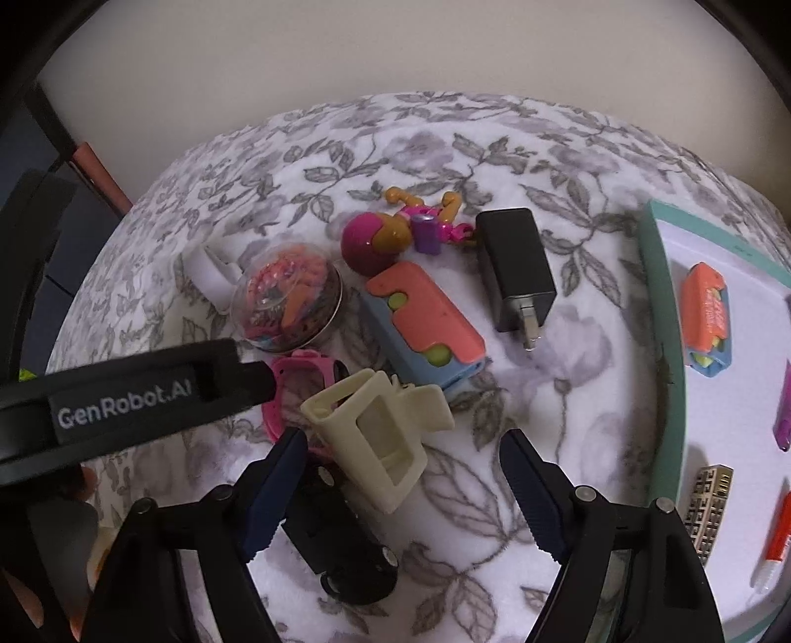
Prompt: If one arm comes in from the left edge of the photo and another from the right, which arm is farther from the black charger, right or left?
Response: left

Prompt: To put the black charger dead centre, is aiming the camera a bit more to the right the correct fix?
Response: yes

